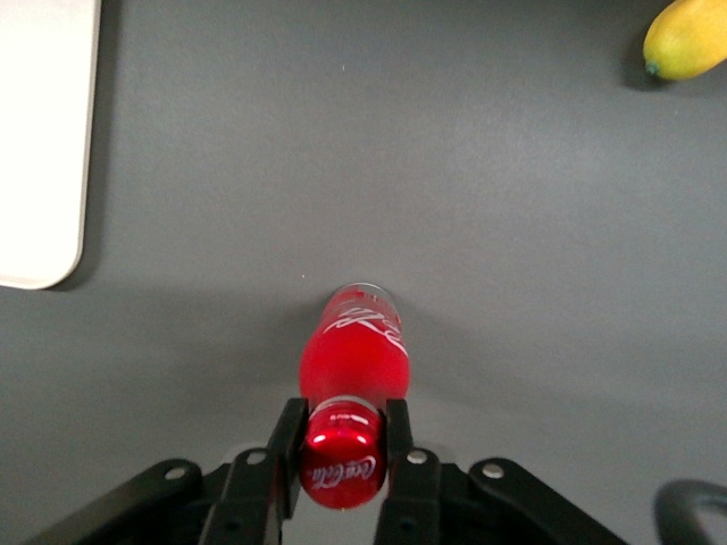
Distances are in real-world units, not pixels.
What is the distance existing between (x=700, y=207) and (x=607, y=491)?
227mm

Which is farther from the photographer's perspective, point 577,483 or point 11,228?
point 577,483

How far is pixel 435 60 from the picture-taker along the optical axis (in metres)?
0.294

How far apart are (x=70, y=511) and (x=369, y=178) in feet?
1.098

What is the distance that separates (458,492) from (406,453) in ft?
0.051

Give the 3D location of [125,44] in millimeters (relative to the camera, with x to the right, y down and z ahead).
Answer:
(-160, -151, 285)

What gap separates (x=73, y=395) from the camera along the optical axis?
0.316m

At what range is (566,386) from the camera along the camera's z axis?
327 millimetres

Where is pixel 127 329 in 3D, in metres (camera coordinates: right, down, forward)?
(-0.172, 0.041, 0.311)

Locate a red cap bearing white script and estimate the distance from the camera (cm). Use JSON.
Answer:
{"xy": [342, 468], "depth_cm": 12.9}

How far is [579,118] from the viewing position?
302 millimetres

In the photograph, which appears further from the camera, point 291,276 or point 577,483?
point 577,483

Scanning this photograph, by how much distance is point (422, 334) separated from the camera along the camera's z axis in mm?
318

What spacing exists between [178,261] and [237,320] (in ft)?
0.191

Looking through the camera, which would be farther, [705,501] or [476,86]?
[705,501]

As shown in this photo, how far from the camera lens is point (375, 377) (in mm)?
171

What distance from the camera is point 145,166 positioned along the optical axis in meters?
0.296

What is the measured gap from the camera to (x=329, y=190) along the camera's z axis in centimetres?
30.3
